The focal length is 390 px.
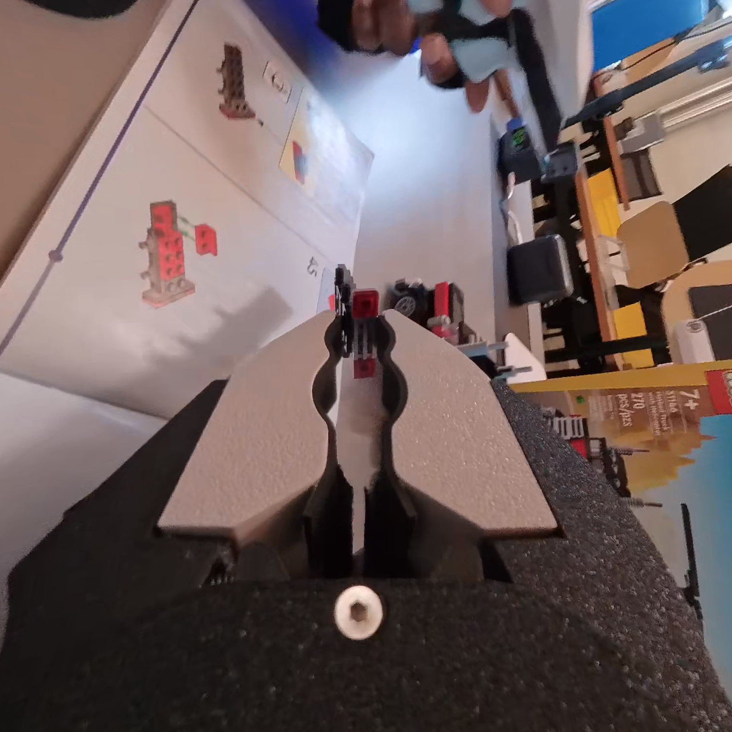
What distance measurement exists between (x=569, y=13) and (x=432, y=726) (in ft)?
0.724

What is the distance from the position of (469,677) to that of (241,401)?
64 mm

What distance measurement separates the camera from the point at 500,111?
1.931ft

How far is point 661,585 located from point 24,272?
15.0 cm

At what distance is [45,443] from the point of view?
0.339 ft

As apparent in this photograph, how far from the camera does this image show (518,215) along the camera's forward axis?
56.9 cm

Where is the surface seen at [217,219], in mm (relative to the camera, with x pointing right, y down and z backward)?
(-59, -59, -153)

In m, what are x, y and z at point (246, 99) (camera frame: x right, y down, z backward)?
(-0.055, -0.124, -0.173)

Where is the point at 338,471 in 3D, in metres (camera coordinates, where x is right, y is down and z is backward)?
(-0.013, 0.048, -0.188)

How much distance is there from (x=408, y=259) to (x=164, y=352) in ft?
0.630

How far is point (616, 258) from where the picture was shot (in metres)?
1.778

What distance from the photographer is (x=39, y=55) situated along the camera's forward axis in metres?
0.110

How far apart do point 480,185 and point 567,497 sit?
45.4 centimetres

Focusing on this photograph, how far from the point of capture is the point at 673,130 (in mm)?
4605

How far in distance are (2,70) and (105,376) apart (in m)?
0.089

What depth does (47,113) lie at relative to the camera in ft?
0.363

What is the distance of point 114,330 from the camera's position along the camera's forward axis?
119mm

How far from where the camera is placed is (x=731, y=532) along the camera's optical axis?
9.68 inches
